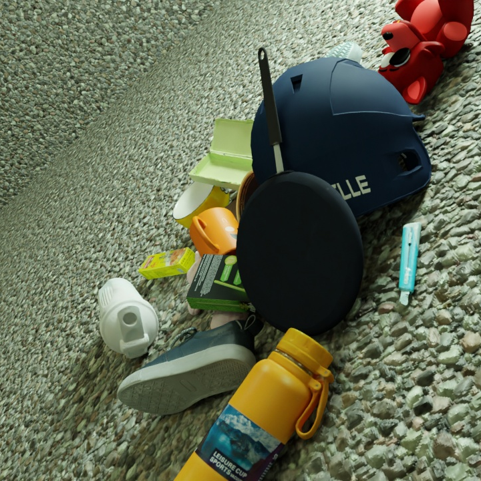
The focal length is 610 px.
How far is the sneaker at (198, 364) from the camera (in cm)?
82.4
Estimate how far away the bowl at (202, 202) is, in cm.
116.0
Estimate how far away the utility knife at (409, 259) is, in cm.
70.7
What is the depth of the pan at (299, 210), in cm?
74.0
